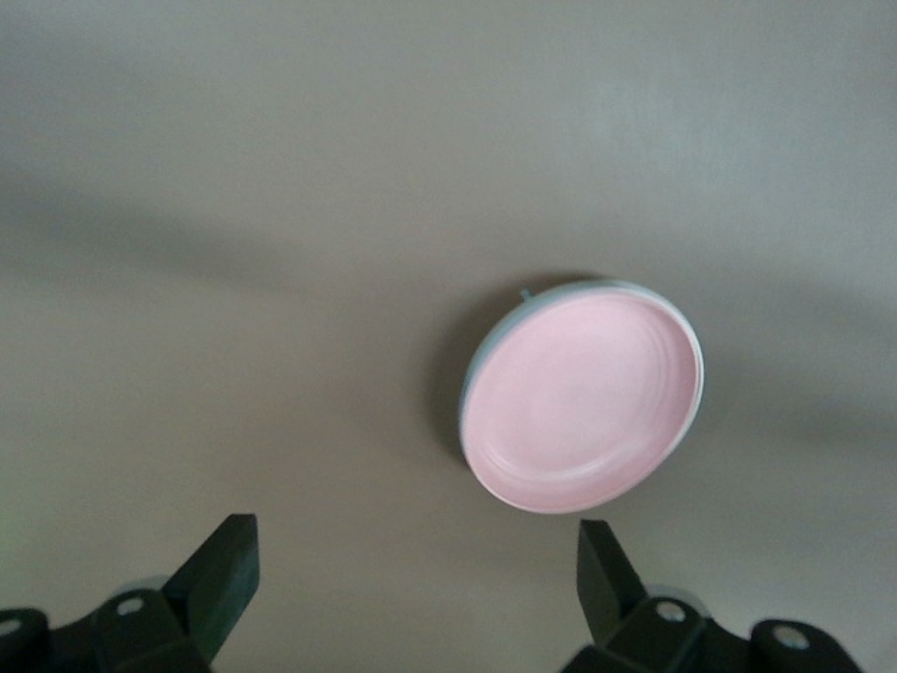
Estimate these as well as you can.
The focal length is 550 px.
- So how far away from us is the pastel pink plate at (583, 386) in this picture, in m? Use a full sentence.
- The distance between the lens and the pastel pink plate at (583, 386) is 0.432 m.
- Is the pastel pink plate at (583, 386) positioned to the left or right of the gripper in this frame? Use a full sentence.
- Measured against the claw, the pastel pink plate at (583, 386) lies right.
